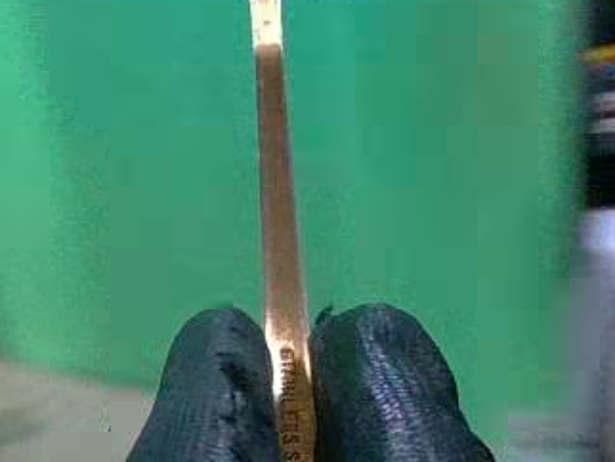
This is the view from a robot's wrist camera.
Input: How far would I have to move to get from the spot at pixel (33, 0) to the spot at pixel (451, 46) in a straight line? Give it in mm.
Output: Approximately 215 millimetres.
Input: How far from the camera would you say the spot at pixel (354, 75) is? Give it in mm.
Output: Approximately 301 millimetres.
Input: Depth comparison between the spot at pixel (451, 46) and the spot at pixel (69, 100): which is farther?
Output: The spot at pixel (69, 100).
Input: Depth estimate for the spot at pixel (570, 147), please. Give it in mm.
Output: Approximately 279 millimetres.
